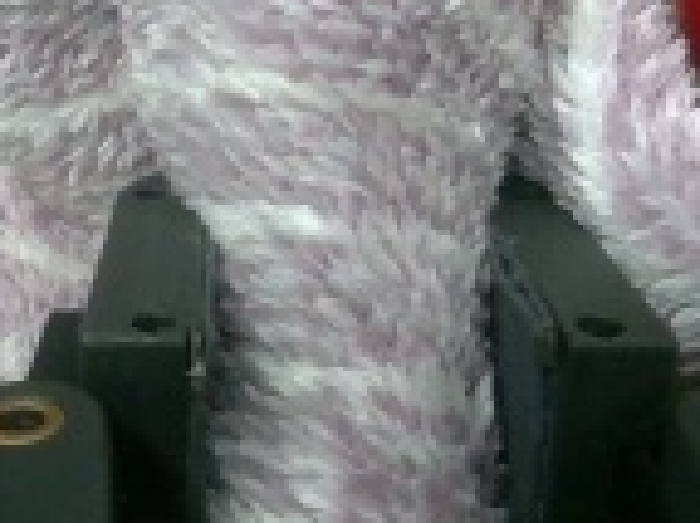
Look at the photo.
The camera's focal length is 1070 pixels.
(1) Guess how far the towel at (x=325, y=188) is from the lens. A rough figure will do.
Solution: 0.09 m
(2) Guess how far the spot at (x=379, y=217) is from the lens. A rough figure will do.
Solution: 0.09 m
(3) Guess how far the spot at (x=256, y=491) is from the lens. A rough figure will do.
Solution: 0.09 m
